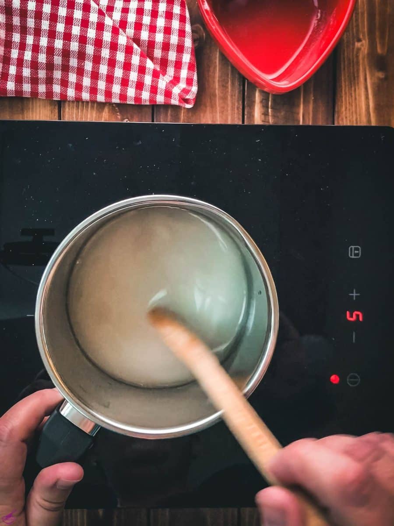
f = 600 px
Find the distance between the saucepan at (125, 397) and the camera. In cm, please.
42.7cm.
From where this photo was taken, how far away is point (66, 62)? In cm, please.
43.8cm.
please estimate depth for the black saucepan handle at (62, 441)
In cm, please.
39.0cm.
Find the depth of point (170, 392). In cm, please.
43.6cm.
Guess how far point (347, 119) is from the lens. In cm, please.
45.2cm.
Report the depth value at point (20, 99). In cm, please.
44.8cm.
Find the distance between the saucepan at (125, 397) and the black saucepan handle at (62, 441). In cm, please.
5.6cm.
